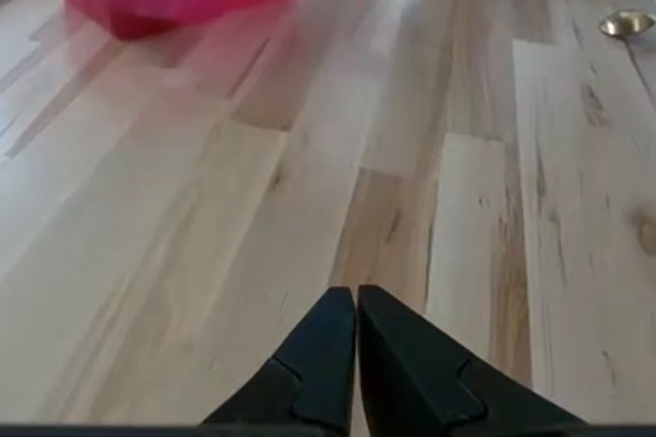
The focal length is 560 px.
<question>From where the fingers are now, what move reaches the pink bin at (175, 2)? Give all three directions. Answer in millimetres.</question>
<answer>Travel 107 mm to the left, 63 mm up and 334 mm forward.</answer>
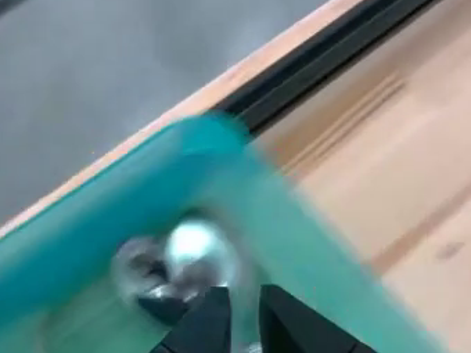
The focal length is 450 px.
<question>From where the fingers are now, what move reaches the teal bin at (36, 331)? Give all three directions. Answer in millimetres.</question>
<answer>Travel 89 mm to the left, 59 mm down and 81 mm forward.</answer>
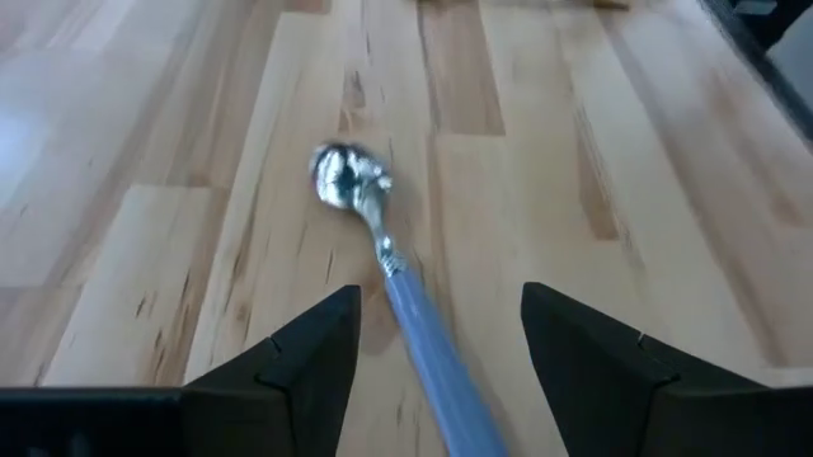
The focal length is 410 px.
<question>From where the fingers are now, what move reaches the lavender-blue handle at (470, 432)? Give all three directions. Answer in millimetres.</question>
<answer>Travel 10 mm to the right, 52 mm down and 7 mm forward.</answer>
